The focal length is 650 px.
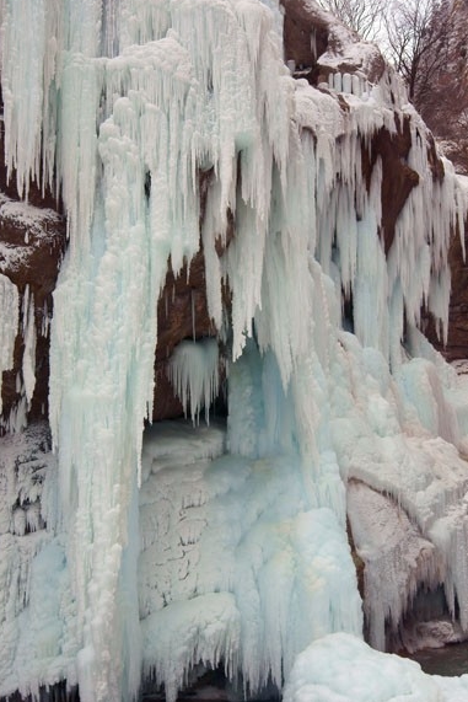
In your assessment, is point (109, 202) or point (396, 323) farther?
point (396, 323)

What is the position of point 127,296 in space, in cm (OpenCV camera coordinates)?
(-88, -44, 534)

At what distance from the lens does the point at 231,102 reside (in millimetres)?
5635

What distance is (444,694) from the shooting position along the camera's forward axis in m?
4.70

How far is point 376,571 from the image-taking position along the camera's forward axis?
6875mm

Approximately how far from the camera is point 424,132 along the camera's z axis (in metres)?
10.6

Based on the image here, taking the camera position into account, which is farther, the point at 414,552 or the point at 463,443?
the point at 463,443

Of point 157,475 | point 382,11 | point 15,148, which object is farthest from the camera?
point 382,11

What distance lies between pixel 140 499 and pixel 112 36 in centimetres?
435

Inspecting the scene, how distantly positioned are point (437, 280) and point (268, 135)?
625 centimetres

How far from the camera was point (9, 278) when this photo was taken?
5.27 m

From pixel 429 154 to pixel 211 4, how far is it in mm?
6012

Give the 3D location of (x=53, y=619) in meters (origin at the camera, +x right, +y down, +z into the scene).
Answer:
(-1.57, 2.33, 5.65)

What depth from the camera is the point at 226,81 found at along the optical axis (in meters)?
5.65

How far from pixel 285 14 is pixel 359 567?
923 cm

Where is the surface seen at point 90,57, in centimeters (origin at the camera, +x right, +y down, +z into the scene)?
(-120, -246, 545)

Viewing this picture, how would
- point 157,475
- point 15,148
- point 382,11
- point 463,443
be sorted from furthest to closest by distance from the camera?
point 382,11, point 463,443, point 157,475, point 15,148

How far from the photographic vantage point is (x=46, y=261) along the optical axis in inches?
216

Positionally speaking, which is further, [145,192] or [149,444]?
[149,444]

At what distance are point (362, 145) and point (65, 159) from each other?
210 inches

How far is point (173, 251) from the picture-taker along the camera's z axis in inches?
214

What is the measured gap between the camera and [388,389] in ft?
29.7

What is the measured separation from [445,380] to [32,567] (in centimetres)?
782
